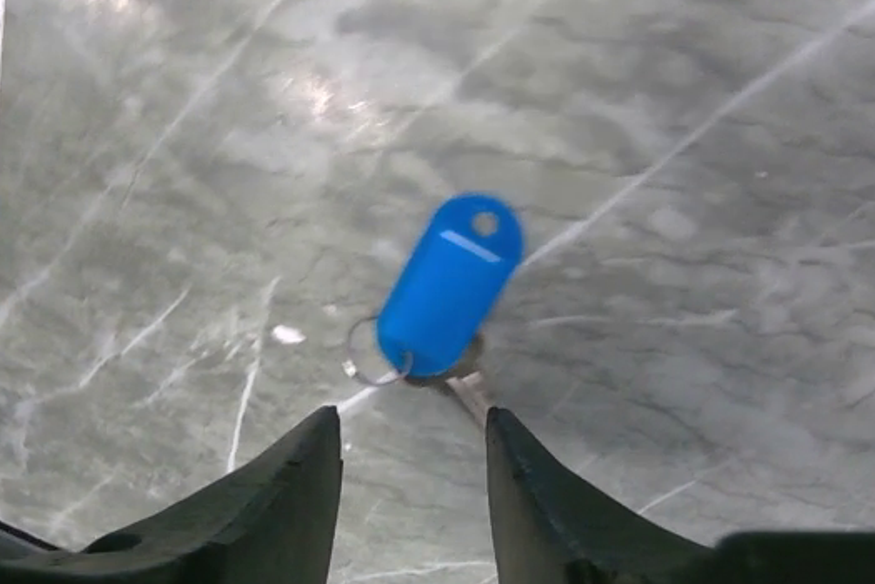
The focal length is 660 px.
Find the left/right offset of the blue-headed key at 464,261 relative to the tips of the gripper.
Right by 0.012 m.
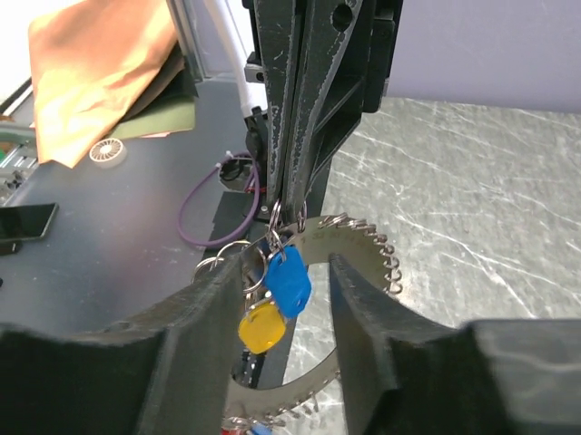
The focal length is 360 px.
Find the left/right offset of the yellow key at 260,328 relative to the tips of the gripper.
Left by 0.011 m.
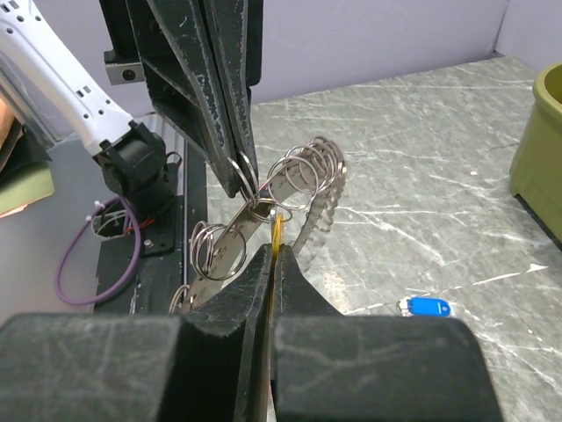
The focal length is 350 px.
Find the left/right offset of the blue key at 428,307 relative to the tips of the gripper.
Right by 0.173 m.
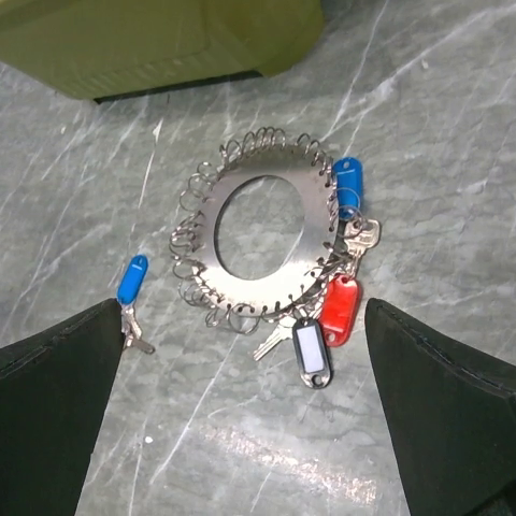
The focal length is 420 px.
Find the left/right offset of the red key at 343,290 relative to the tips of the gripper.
Right by 0.062 m.
